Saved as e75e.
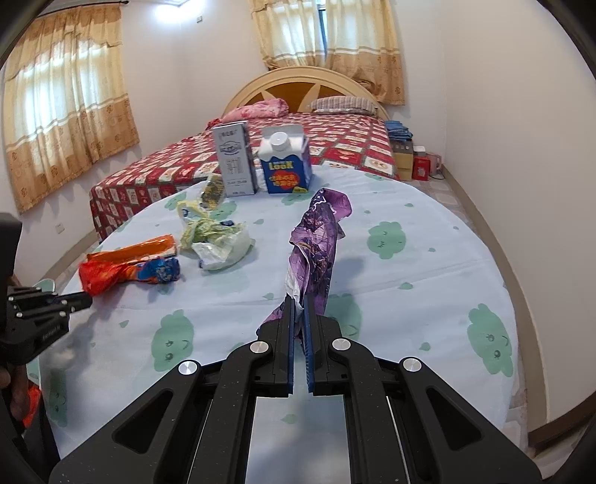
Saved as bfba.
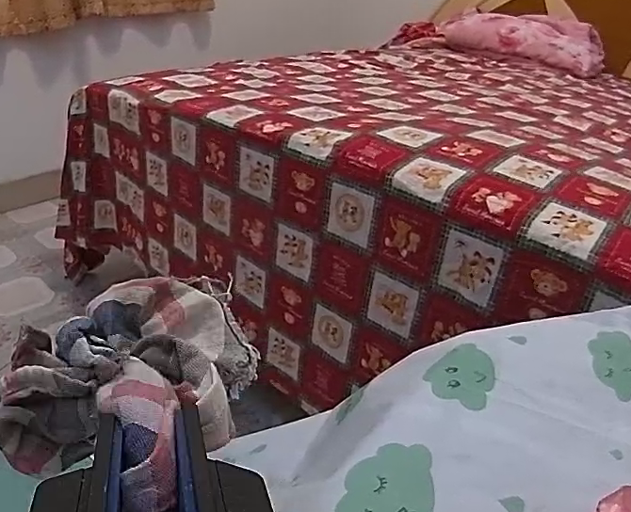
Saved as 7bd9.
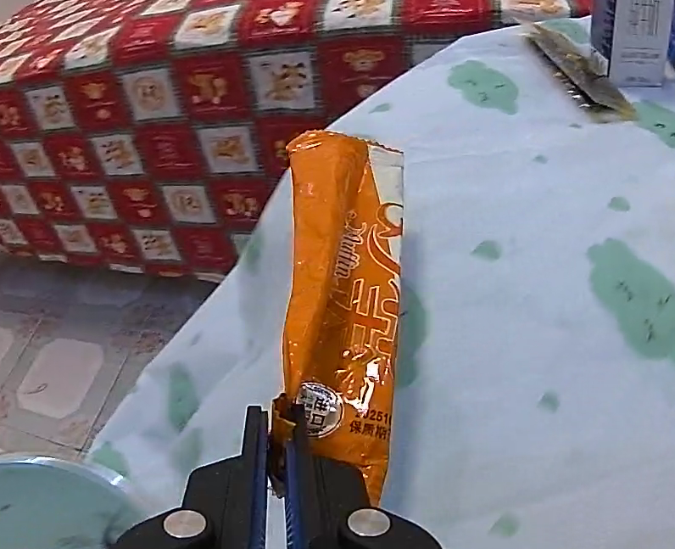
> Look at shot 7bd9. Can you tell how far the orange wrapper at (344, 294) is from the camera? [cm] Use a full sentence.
The orange wrapper at (344, 294) lies at roughly 14.9cm from the camera.
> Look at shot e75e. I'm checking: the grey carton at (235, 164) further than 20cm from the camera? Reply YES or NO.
YES
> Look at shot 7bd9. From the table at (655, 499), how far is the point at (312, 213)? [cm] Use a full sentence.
Between the table at (655, 499) and the point at (312, 213), the distance is 15.0cm.
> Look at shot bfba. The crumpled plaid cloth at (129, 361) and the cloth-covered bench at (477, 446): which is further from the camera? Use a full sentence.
Between the crumpled plaid cloth at (129, 361) and the cloth-covered bench at (477, 446), the greater distance from the camera belongs to the cloth-covered bench.
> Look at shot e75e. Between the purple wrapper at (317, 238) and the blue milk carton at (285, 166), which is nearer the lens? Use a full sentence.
Measured from the camera, the closer of the blue milk carton at (285, 166) and the purple wrapper at (317, 238) is the purple wrapper.
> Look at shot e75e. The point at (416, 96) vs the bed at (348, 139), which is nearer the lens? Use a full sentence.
Of the point at (416, 96) and the bed at (348, 139), the one in front from the camera's view is the bed at (348, 139).
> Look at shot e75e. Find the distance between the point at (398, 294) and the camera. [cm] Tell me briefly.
From the lens, the point at (398, 294) is about 17.7cm away.
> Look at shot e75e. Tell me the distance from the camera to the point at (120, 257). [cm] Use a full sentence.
In camera coordinates, the point at (120, 257) has a depth of 24.4cm.
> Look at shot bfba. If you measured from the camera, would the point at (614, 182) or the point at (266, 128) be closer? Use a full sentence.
Checking the point at (614, 182) against the point at (266, 128), the one with less depth is the point at (614, 182).
